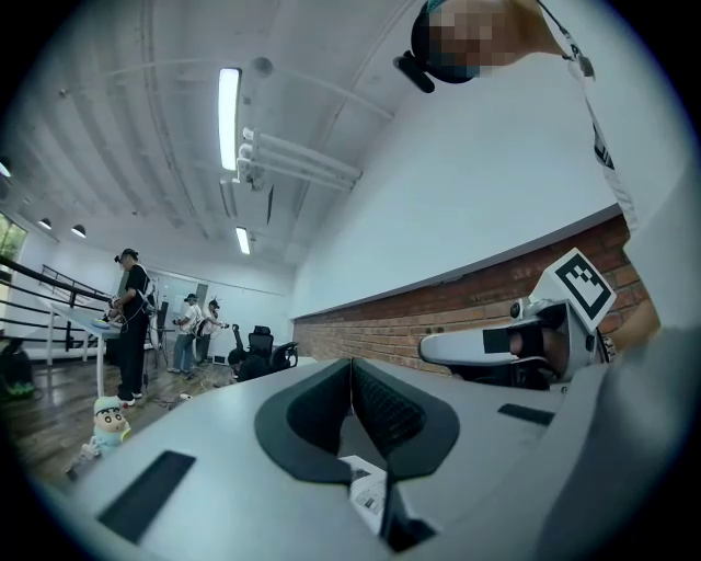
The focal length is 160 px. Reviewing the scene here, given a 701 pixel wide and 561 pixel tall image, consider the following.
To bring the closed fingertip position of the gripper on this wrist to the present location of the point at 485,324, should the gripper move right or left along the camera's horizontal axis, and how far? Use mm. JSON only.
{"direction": "right", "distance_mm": 556}

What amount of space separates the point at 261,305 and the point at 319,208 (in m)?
3.479

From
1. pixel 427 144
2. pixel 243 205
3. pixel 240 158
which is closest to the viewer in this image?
pixel 427 144

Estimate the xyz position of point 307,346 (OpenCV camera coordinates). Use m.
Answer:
(-0.765, 1.267, 2.879)

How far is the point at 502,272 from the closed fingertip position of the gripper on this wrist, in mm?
754

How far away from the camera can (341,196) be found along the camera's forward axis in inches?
90.36

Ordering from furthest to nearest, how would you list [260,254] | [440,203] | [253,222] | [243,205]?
[260,254] > [253,222] > [243,205] > [440,203]

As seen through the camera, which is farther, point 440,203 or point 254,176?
point 254,176

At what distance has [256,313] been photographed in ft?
14.870

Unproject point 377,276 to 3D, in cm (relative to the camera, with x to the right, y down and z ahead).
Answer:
(19.4, -1.1, 111.3)

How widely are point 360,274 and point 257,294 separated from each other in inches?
175.90

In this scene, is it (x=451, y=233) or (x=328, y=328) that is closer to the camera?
(x=451, y=233)

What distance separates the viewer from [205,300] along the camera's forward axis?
3967mm

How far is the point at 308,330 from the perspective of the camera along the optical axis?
300.7cm

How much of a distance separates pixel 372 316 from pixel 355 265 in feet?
1.495

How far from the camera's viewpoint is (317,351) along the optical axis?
233.6 centimetres

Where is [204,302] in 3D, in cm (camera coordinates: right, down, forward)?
(-424.2, 72.9, 394.1)

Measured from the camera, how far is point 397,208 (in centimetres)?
103.6

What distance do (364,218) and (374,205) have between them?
16.1cm

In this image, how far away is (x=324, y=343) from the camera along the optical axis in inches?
83.22

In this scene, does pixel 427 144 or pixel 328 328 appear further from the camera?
pixel 328 328

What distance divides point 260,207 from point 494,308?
9.480 ft

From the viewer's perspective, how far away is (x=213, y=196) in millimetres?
2754

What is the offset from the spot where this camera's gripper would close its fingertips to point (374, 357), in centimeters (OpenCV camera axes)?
(17.9, 53.8, 104.3)

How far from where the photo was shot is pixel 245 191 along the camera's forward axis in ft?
6.345

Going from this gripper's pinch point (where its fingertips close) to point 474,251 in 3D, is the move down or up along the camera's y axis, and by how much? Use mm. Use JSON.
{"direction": "up", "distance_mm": 156}

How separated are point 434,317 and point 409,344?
232 millimetres
